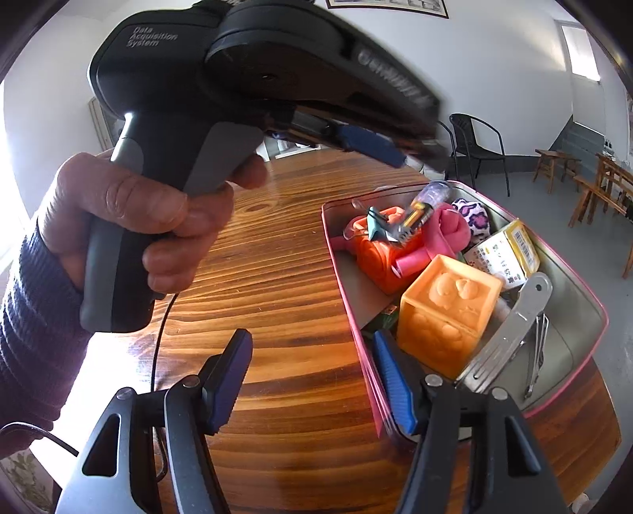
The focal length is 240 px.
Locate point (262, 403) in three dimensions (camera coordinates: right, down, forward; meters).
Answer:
(-0.035, 0.097, 0.155)

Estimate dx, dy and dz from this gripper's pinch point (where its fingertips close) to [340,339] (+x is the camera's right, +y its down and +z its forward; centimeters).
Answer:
(2.2, 1.9, 5.8)

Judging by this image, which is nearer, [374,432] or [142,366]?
[374,432]

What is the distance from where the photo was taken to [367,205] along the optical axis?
26.1 cm

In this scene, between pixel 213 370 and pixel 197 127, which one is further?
pixel 213 370

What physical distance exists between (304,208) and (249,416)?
0.32m

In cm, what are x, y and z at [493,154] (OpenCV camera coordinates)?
(171.0, -108.3, 161.3)

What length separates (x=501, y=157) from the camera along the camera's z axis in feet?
5.14

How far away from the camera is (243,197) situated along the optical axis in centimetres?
52.5

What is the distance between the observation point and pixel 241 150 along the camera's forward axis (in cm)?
7.7

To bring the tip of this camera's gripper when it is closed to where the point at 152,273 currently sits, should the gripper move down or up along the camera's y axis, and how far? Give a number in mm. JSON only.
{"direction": "up", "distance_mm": 35}

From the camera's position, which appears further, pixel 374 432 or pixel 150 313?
pixel 374 432

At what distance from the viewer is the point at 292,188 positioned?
0.49m

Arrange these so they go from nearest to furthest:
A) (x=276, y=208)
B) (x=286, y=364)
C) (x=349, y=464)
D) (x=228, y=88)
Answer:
1. (x=228, y=88)
2. (x=349, y=464)
3. (x=286, y=364)
4. (x=276, y=208)

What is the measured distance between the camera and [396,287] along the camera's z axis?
196 millimetres

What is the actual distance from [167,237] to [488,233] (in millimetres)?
269

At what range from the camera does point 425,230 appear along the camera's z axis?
17.1 cm

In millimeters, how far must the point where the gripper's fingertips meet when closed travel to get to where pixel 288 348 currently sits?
70

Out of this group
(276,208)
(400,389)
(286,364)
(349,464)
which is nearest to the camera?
(400,389)

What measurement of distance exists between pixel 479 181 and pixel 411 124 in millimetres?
2706

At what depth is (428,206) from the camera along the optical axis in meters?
0.17

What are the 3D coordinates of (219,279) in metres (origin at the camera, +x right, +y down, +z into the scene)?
(-0.113, 0.012, 0.288)

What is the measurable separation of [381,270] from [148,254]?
6.68 inches

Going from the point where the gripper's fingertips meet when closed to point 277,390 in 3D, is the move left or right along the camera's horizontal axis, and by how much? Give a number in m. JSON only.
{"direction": "left", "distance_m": 0.026}

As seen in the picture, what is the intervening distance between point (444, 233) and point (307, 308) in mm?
136

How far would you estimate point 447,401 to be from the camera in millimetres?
62

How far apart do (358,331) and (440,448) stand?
76 millimetres
